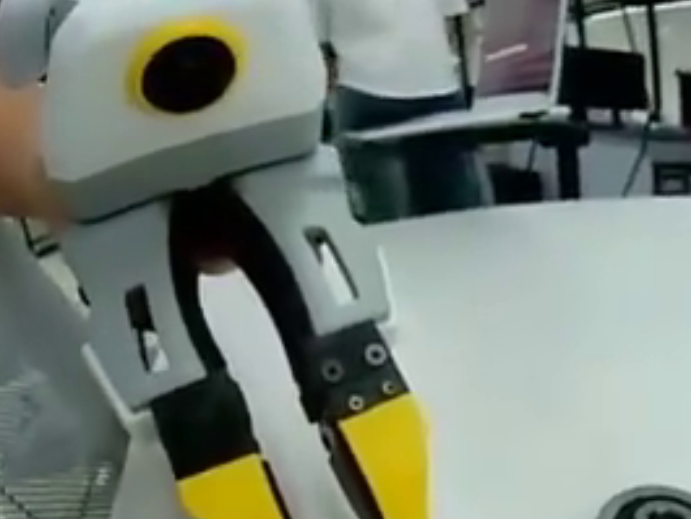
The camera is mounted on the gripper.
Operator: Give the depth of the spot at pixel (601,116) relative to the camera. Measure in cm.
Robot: 234.9 centimeters or so.
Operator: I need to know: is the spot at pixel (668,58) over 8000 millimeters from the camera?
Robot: No.
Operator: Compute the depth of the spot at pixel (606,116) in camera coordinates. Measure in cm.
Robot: 235.7 centimeters, roughly.
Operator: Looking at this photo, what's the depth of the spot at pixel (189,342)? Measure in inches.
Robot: About 5.1 inches from the camera.
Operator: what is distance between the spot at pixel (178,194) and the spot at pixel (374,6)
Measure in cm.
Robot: 113.9 centimeters or so.
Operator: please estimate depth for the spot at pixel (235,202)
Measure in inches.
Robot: It's roughly 5.8 inches from the lens.
